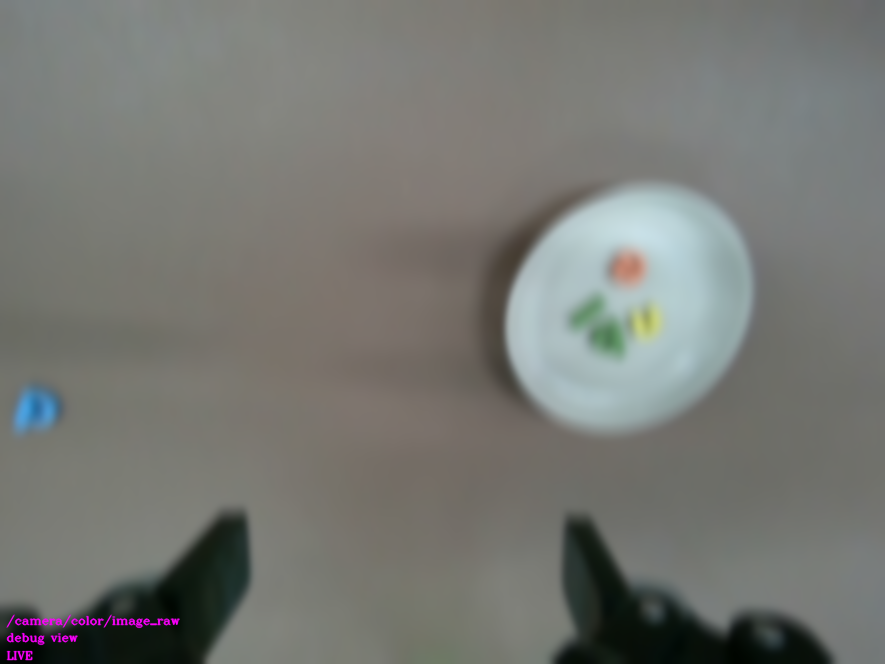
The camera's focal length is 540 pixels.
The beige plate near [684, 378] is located 360 mm from the end effector's fingertips.
